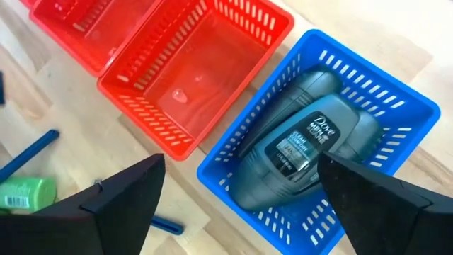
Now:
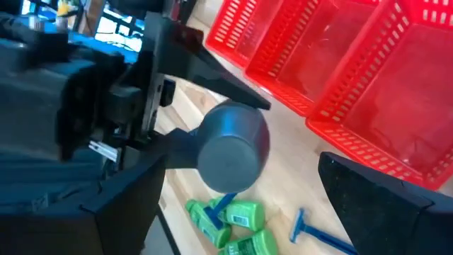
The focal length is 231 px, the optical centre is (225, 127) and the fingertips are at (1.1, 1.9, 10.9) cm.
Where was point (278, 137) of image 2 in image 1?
[83, 102]
